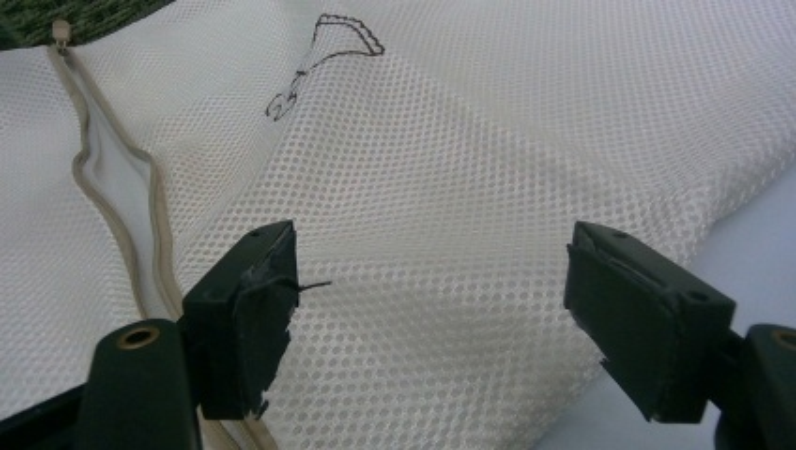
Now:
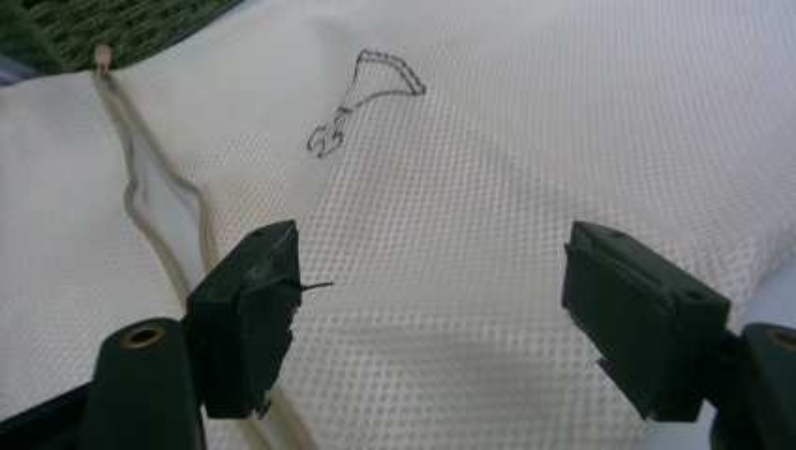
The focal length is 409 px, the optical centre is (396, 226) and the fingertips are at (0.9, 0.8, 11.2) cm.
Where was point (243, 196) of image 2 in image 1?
[197, 162]
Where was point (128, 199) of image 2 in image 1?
[78, 170]
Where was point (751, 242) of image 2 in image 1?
[706, 181]
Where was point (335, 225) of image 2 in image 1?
[285, 184]
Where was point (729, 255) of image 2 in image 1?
[683, 196]
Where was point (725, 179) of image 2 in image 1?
[686, 127]
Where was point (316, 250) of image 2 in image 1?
[265, 209]
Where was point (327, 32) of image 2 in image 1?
[290, 2]
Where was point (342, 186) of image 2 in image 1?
[294, 145]
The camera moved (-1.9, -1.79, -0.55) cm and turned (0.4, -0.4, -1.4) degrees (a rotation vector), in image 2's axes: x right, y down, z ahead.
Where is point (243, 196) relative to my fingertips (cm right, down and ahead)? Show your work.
In image 1: (197, 162)
Lens distortion: small
Without the rotation = (197, 162) rotated by (-0.4, 0.4, 1.4) degrees = (202, 160)
Parallax in x = 202 - 243 = -41 px
Pixels from centre = 202 - 396 = -194 px
Depth = (focal length * move right - pixels from centre * move ahead) / parallax = (409 * (-1.9) - (-194) * (-0.55)) / (-41) = (-777.1 - 106.7) / (-41) = -883.8 / (-41) = 21.6 cm
Right of the camera = (x - centre x) * depth / focal length = (243 - 396) * 21.6 / 409 = -8.1 cm
Down from the camera = (y - centre y) * depth / focal length = (196 - 226) * 21.6 / 409 = -1.6 cm
Offset = (right, down, depth) - fingertips = (-8.1, -1.6, 21.6) - (0.9, 0.8, 11.2) = (-9.0, -2.4, 10.4) cm
Between the fingers? no
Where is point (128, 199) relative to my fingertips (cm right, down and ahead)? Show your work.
In image 1: (78, 170)
Lens distortion: small
Without the rotation = (78, 170) rotated by (-0.4, 0.4, 1.4) degrees = (84, 166)
Parallax in x = 84 - 128 = -44 px
Pixels from centre = 84 - 396 = -312 px
Depth = (focal length * move right - pixels from centre * move ahead) / parallax = (409 * (-1.9) - (-312) * (-0.55)) / (-44) = (-777.1 - 171.6) / (-44) = -948.7 / (-44) = 21.6 cm
Right of the camera = (x - centre x) * depth / focal length = (128 - 396) * 21.6 / 409 = -14.2 cm
Down from the camera = (y - centre y) * depth / focal length = (199 - 226) * 21.6 / 409 = -1.4 cm
Offset = (right, down, depth) - fingertips = (-14.2, -1.4, 21.6) - (0.9, 0.8, 11.2) = (-15.1, -2.2, 10.4) cm
Between the fingers? no
